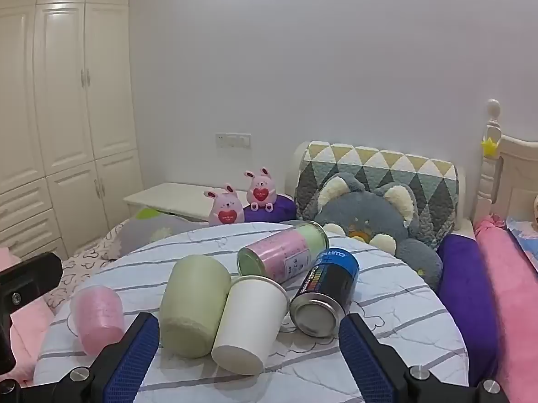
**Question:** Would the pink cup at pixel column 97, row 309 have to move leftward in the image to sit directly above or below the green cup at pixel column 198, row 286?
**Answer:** No

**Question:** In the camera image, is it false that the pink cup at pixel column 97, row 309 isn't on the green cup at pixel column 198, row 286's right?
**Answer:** No

